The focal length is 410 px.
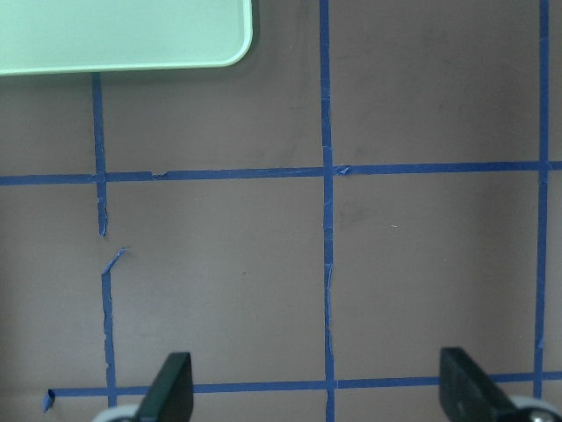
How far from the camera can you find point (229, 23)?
426 mm

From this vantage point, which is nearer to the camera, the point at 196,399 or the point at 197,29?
the point at 197,29

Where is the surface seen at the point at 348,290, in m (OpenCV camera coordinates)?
(0.074, 0.088, 0.457)

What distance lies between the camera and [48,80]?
42.7 cm

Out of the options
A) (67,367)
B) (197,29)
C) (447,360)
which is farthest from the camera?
(67,367)

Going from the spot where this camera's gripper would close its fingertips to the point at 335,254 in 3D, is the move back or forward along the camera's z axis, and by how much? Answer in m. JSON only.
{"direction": "forward", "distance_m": 0.292}

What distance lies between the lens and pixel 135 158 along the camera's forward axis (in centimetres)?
43.7

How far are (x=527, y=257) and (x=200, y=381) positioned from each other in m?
0.395

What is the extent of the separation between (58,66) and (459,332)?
0.525 m

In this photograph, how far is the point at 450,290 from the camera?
1.508ft

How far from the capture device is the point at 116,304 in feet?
1.474

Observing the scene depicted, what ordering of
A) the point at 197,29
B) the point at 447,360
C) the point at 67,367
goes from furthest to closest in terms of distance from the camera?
the point at 67,367, the point at 197,29, the point at 447,360

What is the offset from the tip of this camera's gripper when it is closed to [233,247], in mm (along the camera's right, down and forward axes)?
(-66, -19, 288)

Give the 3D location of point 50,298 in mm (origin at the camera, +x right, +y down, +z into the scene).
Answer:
(-254, 94, 446)

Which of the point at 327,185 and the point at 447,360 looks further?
the point at 327,185

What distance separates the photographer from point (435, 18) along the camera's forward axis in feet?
1.422

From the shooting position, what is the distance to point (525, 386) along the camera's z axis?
47.1cm

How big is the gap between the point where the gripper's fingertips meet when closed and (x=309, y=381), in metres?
0.333

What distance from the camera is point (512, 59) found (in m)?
0.439

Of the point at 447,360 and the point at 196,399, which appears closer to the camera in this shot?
the point at 447,360

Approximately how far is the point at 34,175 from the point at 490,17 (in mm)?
516

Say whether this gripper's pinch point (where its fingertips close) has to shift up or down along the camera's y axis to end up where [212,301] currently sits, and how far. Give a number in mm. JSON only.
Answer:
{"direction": "down", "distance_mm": 42}

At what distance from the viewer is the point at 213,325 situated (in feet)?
1.491

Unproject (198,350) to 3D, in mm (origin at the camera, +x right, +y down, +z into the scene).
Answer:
(-93, 154, 456)

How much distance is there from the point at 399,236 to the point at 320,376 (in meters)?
0.182

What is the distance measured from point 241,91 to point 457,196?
262mm

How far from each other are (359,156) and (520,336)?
278 millimetres
